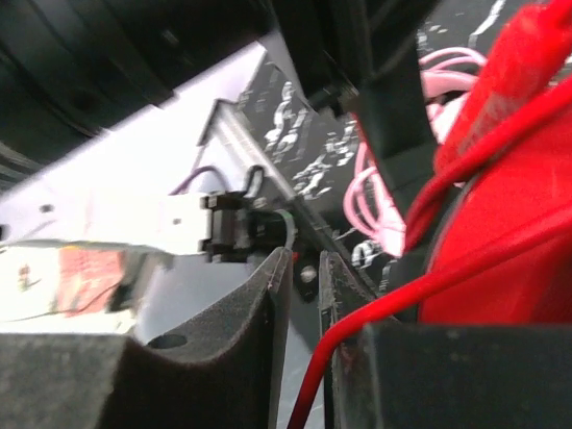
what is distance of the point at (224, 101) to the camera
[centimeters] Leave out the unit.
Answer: 80.3
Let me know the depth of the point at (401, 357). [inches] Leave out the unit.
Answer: 1.3
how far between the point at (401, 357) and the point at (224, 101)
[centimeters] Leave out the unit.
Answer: 80.7
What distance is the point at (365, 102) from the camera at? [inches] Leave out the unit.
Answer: 6.7
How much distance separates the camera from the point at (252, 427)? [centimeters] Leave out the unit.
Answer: 7.5
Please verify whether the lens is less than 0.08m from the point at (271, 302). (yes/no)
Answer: no
